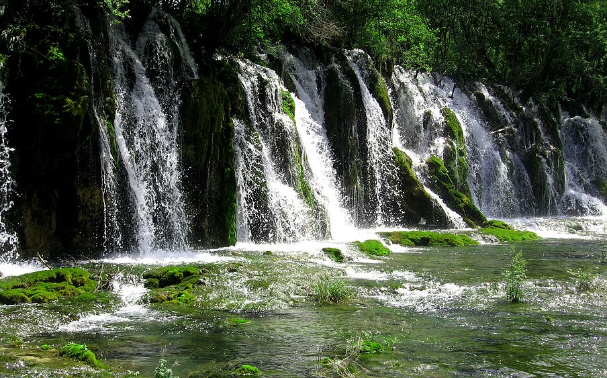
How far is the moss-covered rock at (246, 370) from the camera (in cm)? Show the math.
Endpoints: (233, 371), (260, 372)
Actual size ≈ 32.1 cm
Apparent size = sqrt((260 - 233)^2 + (372 - 371)^2) = 27 px
Focal length ≈ 550 px
Depth = focal length * actual size / apparent size = 550 * 32.1 / 27 = 653.9 cm
